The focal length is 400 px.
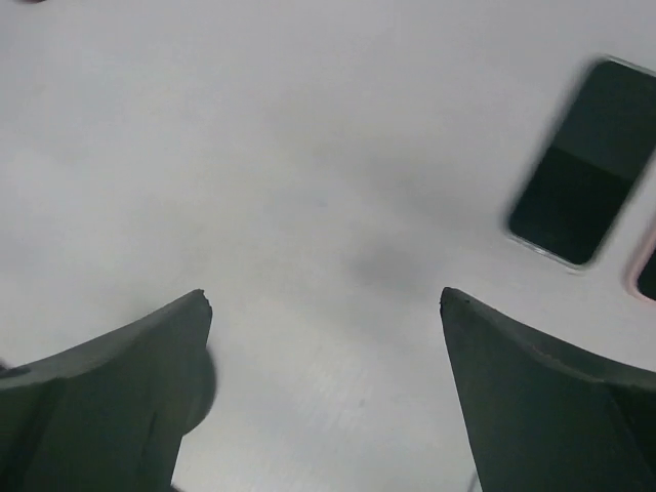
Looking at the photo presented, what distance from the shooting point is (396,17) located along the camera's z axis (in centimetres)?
33.7

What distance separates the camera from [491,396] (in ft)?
0.342

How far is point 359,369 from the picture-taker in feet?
1.131

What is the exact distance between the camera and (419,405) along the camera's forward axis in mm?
335

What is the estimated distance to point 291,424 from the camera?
357 millimetres

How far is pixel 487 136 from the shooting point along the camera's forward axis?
32.3 cm

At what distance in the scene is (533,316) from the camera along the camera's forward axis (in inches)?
12.50

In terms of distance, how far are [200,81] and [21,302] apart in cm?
29.5

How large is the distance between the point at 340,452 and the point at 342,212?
0.209 meters

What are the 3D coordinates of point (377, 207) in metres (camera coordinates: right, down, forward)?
(0.041, -0.037, 0.341)

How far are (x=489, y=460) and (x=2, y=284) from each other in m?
0.496

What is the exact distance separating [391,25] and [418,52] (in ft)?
0.113

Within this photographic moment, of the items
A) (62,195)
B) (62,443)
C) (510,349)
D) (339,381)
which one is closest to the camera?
(62,443)

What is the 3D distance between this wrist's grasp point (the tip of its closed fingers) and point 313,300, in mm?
205

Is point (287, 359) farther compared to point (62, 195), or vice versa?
point (62, 195)

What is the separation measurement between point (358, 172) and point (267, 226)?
0.308 ft

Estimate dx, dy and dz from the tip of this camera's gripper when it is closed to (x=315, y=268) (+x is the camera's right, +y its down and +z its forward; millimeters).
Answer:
(-11, -3, 202)

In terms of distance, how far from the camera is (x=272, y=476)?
0.360 meters

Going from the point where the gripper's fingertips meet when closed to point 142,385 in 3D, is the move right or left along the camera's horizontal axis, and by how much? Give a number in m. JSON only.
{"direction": "left", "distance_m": 0.044}

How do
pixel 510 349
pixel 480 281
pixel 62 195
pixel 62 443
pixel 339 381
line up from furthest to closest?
pixel 62 195 → pixel 339 381 → pixel 480 281 → pixel 510 349 → pixel 62 443

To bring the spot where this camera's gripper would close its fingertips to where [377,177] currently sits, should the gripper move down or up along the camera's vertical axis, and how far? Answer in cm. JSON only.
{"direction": "up", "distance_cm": 8.0}

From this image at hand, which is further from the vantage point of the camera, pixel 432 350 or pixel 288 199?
pixel 288 199

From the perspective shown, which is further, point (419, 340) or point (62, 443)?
point (419, 340)

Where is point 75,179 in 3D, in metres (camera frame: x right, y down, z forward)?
(-0.255, -0.072, 0.398)

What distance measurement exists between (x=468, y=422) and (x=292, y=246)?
0.252 metres

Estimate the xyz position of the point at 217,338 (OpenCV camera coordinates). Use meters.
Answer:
(-0.103, 0.081, 0.370)

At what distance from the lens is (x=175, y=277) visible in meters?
0.378
